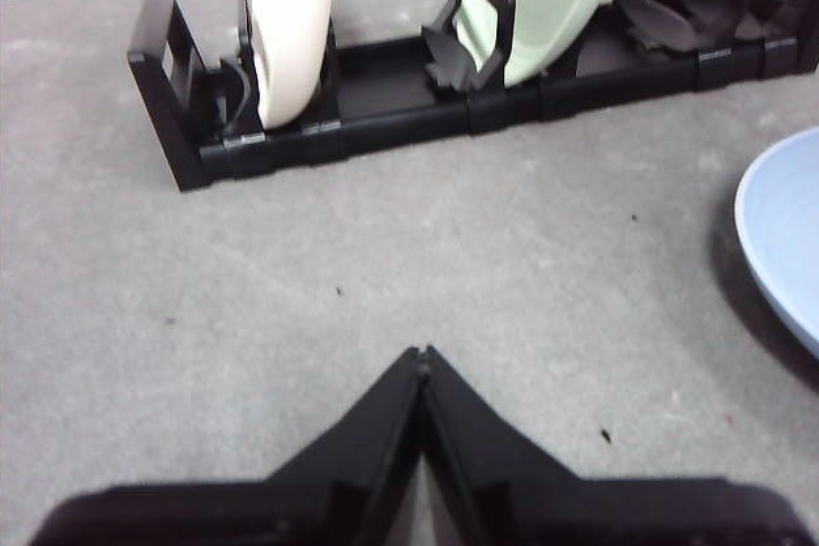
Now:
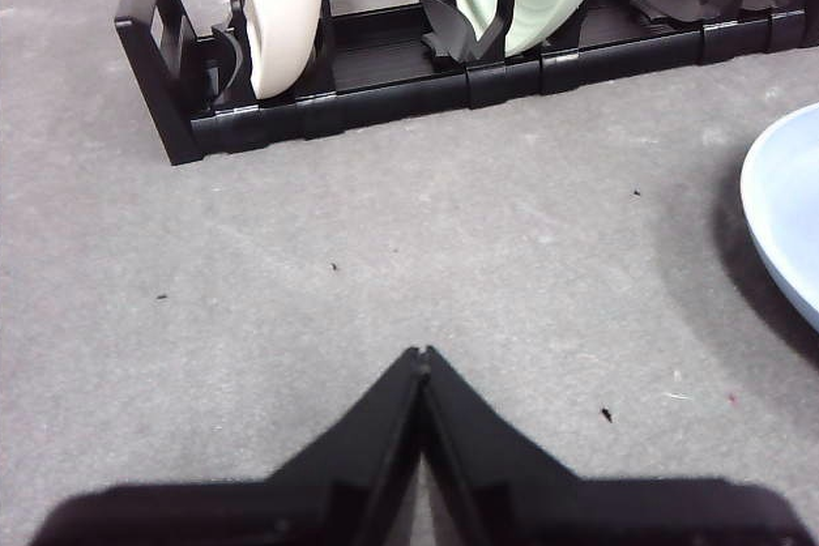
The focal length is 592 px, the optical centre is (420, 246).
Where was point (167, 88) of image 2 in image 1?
[178, 119]
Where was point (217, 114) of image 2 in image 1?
[225, 143]
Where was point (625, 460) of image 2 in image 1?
hidden
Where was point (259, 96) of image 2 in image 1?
[266, 125]
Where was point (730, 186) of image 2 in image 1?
[726, 210]
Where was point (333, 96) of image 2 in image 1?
[338, 125]
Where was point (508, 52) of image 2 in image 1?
[508, 83]
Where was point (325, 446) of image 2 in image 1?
on the gripper
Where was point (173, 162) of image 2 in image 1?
[181, 189]
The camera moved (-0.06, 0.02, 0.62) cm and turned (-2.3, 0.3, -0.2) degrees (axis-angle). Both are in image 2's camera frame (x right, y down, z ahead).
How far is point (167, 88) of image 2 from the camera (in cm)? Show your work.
Same point in image 1: (178, 119)
Lens distortion: small
With the camera's turn undone = (178, 119) rotated by (2.3, -0.3, 0.2) degrees = (173, 93)
Shift in x = 173 − 167 = 6 px, too small to triangulate
Depth ≈ 29.5 cm
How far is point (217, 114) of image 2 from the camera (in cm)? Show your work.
Same point in image 1: (225, 143)
Lens distortion: small
With the camera's turn undone = (225, 143) rotated by (2.3, -0.3, 0.2) degrees = (220, 117)
Shift in x = 220 − 217 = 3 px, too small to triangulate
Depth ≈ 31.4 cm
